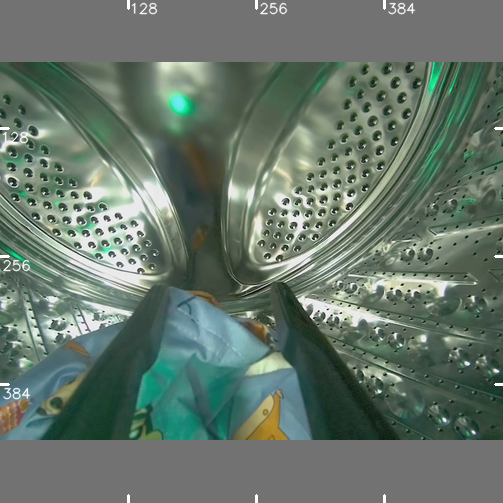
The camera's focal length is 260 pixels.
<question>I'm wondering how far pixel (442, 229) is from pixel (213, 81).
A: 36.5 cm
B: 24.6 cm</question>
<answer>B</answer>
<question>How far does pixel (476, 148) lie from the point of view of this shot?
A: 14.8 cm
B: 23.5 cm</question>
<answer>B</answer>
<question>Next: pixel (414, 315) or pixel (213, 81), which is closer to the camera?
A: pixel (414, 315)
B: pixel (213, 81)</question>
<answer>B</answer>
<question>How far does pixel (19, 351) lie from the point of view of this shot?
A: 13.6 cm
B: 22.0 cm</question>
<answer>B</answer>
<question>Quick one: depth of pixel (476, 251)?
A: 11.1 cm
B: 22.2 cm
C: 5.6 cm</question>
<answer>B</answer>
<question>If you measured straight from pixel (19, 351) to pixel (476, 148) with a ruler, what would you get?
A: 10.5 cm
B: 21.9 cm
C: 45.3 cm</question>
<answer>C</answer>
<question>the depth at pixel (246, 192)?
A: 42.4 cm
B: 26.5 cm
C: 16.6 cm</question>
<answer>B</answer>
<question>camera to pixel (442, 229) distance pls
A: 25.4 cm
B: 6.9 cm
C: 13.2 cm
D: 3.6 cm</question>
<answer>A</answer>
